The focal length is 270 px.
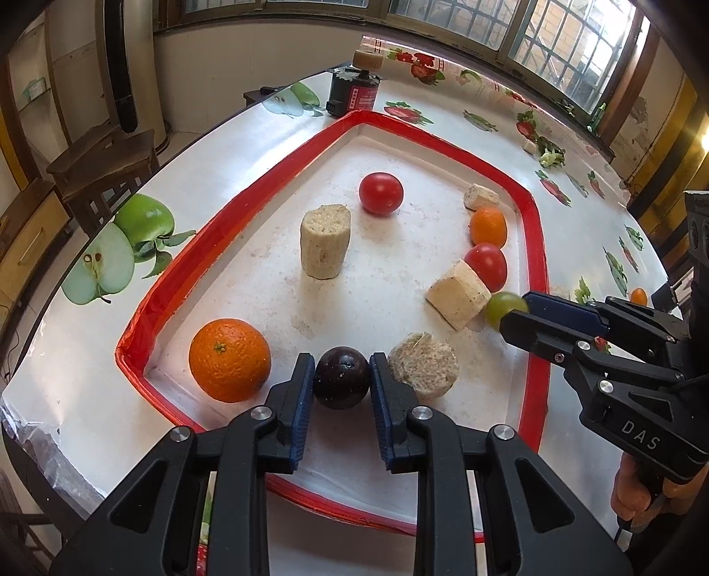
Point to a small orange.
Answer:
(638, 295)

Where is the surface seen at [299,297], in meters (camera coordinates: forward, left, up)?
(0.150, 0.023, -0.004)

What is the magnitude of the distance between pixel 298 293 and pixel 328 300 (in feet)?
0.06

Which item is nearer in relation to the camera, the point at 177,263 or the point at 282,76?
the point at 177,263

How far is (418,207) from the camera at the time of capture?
20.9 centimetres

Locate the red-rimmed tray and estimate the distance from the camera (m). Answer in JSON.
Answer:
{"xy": [538, 239], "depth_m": 0.189}

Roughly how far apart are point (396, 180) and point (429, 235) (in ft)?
0.15

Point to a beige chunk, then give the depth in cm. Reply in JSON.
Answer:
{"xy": [422, 370], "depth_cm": 11.1}

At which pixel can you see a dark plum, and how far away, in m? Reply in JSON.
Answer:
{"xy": [341, 385], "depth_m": 0.106}

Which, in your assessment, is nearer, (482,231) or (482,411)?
(482,411)

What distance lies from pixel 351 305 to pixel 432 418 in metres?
0.09

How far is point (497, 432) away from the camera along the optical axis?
0.06 meters

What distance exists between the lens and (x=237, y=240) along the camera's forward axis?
155 millimetres

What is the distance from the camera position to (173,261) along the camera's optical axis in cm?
11.5

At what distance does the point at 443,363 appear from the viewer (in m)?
0.11

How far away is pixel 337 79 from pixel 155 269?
27.8 cm

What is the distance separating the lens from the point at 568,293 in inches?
6.61

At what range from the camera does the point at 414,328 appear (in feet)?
0.50

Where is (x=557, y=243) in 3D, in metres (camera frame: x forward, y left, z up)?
(0.239, -0.251, 0.055)

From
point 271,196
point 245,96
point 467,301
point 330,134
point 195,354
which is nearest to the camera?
point 195,354

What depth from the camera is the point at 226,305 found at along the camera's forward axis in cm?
14.0
